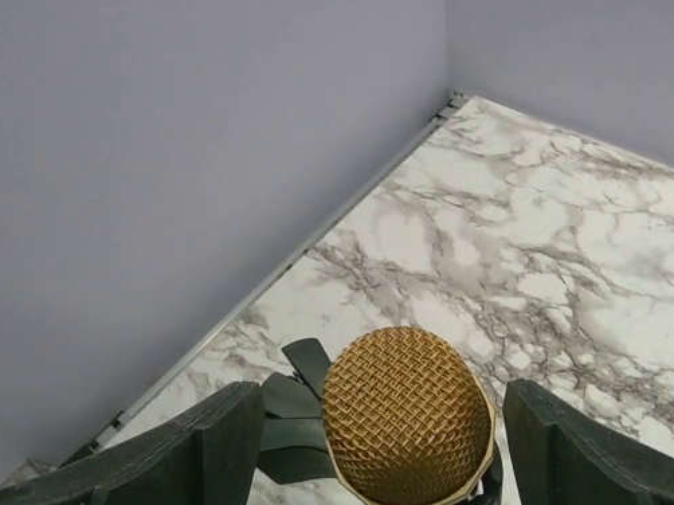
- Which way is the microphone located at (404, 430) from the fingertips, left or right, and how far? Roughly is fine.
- Right: 6 millimeters.
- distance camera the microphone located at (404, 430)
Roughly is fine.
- ~128 millimeters.
